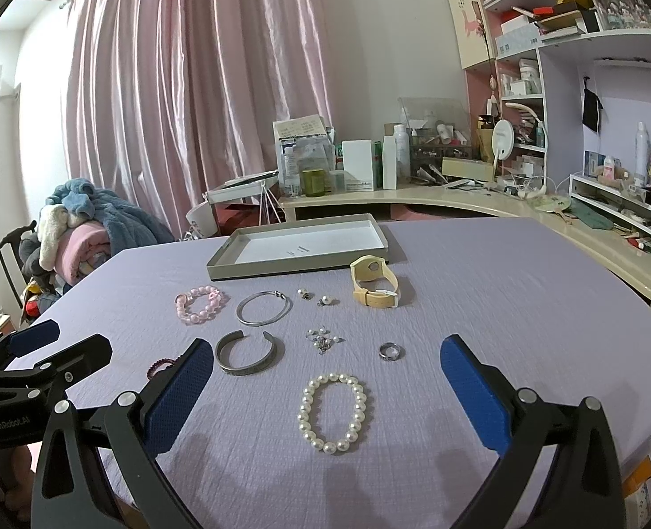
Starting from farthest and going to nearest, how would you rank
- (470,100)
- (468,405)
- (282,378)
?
(470,100)
(282,378)
(468,405)

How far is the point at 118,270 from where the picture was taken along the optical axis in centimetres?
54.1

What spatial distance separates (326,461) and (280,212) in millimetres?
816

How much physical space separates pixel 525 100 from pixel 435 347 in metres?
1.022

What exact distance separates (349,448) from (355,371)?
0.261 ft

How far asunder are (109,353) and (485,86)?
1598 millimetres

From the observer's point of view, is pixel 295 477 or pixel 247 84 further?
pixel 247 84

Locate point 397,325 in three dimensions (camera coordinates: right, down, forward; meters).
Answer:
(0.079, 0.067, 0.289)

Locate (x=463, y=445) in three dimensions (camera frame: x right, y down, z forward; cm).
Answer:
(10.2, 13.4, 15.0)

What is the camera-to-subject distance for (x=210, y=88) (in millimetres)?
1022

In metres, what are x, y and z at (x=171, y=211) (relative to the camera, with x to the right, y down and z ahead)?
(-0.787, -0.272, 1.229)

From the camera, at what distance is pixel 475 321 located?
271 mm

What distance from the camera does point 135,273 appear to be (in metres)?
0.508

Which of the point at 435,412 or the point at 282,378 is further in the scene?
the point at 282,378

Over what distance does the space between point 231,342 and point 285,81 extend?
1.184 m

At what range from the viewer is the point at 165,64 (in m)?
0.882

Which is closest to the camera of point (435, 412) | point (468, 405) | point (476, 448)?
point (468, 405)

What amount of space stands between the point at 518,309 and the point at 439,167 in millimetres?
954

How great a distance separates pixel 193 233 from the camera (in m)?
1.018

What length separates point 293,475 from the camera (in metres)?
0.150

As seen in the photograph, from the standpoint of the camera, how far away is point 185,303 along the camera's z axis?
0.370 m

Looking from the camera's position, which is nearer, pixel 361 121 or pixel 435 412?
pixel 435 412

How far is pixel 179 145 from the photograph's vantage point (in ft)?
3.473
